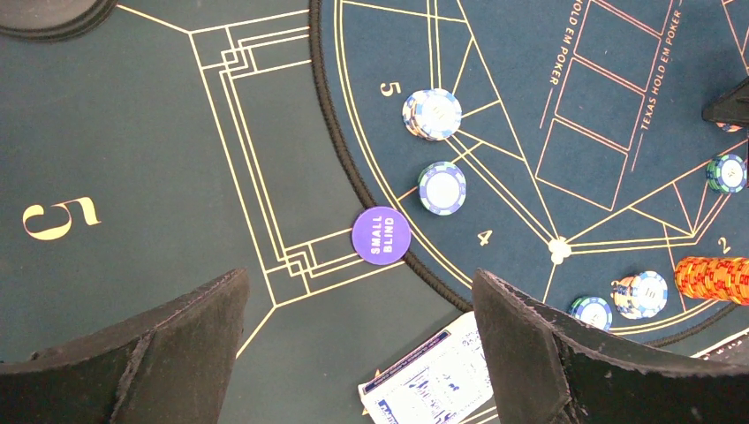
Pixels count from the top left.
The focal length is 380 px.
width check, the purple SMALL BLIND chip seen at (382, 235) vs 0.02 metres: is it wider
yes
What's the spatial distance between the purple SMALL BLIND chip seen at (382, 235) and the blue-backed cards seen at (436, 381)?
~0.124 metres
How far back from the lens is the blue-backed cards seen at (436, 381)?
~0.301 metres
